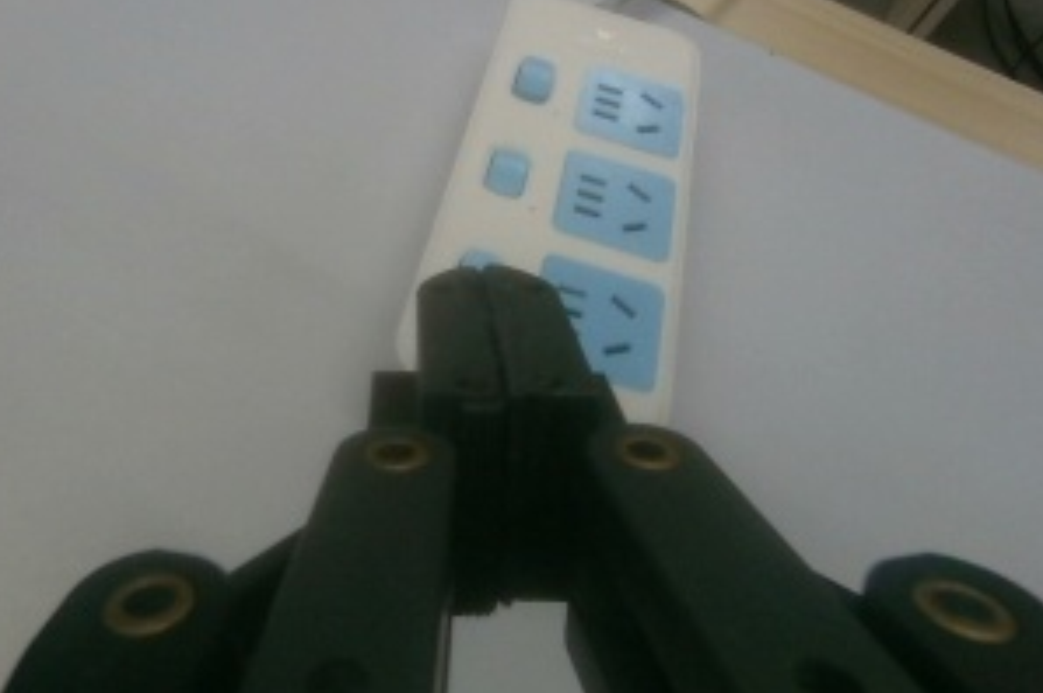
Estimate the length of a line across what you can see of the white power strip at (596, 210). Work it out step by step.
Real span: about 6.9 cm
Opposite edges: (451, 174), (682, 231)
Span in pixels = sqrt((682 - 451)^2 + (231 - 174)^2) = 238 px
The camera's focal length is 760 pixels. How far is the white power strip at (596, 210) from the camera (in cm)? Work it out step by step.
Distance from the camera = focal length * real span / span in pixels = 760 * 6.9 / 238 = 22.0 cm
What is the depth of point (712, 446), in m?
0.219
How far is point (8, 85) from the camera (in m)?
0.255
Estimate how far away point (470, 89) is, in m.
0.287
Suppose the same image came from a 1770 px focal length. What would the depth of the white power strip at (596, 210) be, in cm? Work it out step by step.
Distance from the camera = focal length * real span / span in pixels = 1770 * 6.9 / 238 = 51.3 cm
